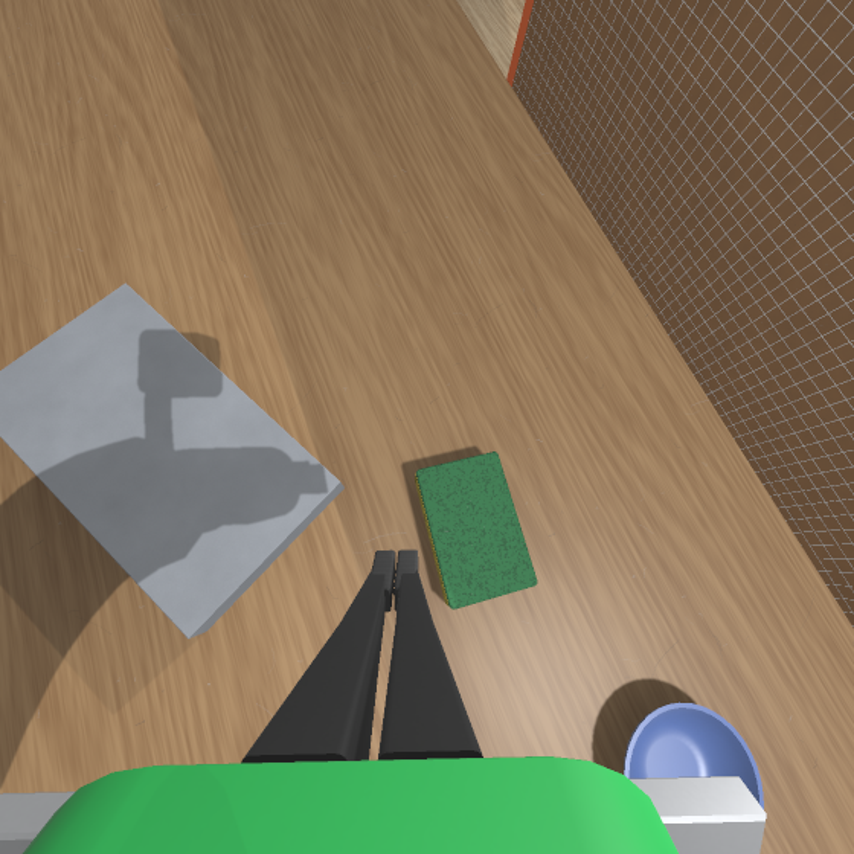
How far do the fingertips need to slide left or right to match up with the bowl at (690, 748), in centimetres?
For the bowl at (690, 748): 19.8 centimetres right.
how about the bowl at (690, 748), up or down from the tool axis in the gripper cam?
That's a move down.
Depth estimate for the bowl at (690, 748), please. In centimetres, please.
The bowl at (690, 748) sits about 29.0 centimetres away.
